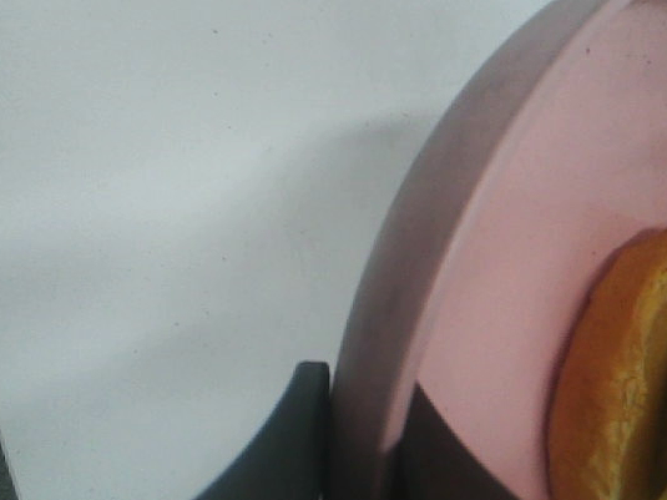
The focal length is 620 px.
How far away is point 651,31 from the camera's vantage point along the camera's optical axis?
142mm

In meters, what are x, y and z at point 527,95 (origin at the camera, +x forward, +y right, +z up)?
(0.093, 0.029, 0.023)

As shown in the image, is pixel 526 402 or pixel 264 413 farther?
pixel 264 413

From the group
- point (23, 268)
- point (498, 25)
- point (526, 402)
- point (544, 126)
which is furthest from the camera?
point (498, 25)

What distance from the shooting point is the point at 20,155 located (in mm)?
203

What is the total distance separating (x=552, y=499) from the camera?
0.16 meters

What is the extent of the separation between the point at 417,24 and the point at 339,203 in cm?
8.8

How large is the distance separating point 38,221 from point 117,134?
0.04m

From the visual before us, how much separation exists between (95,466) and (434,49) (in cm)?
22.5

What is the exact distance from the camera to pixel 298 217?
10.36 inches

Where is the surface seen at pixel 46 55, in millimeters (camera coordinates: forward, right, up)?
(201, -91, 62)

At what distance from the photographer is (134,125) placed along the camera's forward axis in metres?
0.22

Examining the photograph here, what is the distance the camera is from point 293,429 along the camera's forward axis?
0.296 feet

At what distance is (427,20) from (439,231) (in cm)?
21.6

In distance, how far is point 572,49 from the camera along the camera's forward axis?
0.312ft

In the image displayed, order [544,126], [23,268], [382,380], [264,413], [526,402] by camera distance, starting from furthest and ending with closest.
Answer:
[264,413] > [23,268] > [526,402] > [544,126] > [382,380]

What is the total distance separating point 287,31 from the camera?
244mm

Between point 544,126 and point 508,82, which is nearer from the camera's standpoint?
point 508,82

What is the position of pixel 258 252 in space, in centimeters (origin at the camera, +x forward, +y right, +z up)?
(25.6, -3.1, -0.1)

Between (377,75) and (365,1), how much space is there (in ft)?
0.10

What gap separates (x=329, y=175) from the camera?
268 mm

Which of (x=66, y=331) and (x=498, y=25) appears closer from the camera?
(x=66, y=331)

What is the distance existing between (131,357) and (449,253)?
0.577 feet
